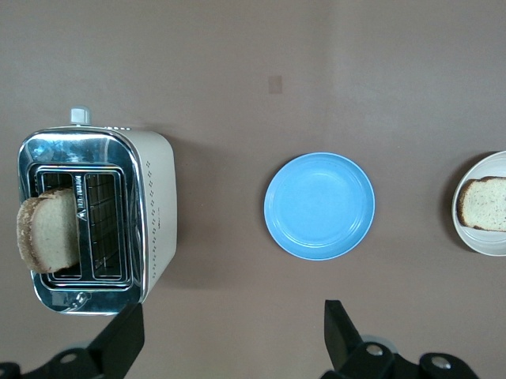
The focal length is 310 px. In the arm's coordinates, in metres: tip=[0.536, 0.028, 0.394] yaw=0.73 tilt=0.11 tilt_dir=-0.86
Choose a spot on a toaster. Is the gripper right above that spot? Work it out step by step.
Toaster: at (118, 170)
Spot straight below the gripper: (250, 184)
Gap right in the image ≈ -0.154 m
Gap up in the image ≈ 0.051 m
Image right, in the arm's axes = (cos(yaw), sin(yaw)) = (cos(0.73), sin(0.73)) = (0.745, 0.667)
Image up, in the arm's axes = (-sin(yaw), cos(yaw)) = (-0.667, 0.745)
Move = gap right · image right + gap up · image up = -0.154 · (0.745, 0.667) + 0.051 · (-0.667, 0.745) = (-0.149, -0.065) m
Target = tip + move = (0.536, 0.028) + (-0.149, -0.065) = (0.387, -0.037) m
Length of the move = √((-0.149)² + (-0.065)²) = 0.163 m
Lined up (within 0.02 m)? 0.163 ≥ 0.02, so no
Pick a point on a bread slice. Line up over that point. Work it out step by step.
Bread slice: at (48, 245)
Spot straight below the gripper: (250, 184)
Gap right in the image ≈ -0.237 m
Gap up in the image ≈ -0.034 m
Image right, in the arm's axes = (cos(yaw), sin(yaw)) = (cos(0.73), sin(0.73)) = (0.745, 0.667)
Image up, in the arm's axes = (-sin(yaw), cos(yaw)) = (-0.667, 0.745)
Move = gap right · image right + gap up · image up = -0.237 · (0.745, 0.667) + (-0.034) · (-0.667, 0.745) = (-0.154, -0.183) m
Target = tip + move = (0.536, 0.028) + (-0.154, -0.183) = (0.382, -0.155) m
Length of the move = √((-0.154)² + (-0.183)²) = 0.239 m
Lined up to begin with (within 0.02 m)? 0.239 ≥ 0.02, so no
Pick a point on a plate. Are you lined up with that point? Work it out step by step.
Plate: at (319, 205)
Spot straight below the gripper: (250, 184)
Gap right in the image ≈ 0.125 m
Gap up in the image ≈ -0.041 m
Image right, in the arm's axes = (cos(yaw), sin(yaw)) = (cos(0.73), sin(0.73)) = (0.745, 0.667)
Image up, in the arm's axes = (-sin(yaw), cos(yaw)) = (-0.667, 0.745)
Move = gap right · image right + gap up · image up = 0.125 · (0.745, 0.667) + (-0.041) · (-0.667, 0.745) = (0.120, 0.053) m
Target = tip + move = (0.536, 0.028) + (0.120, 0.053) = (0.656, 0.081) m
Length of the move = √(0.120² + 0.053²) = 0.131 m
Lined up (within 0.02 m)? 0.131 ≥ 0.02, so no
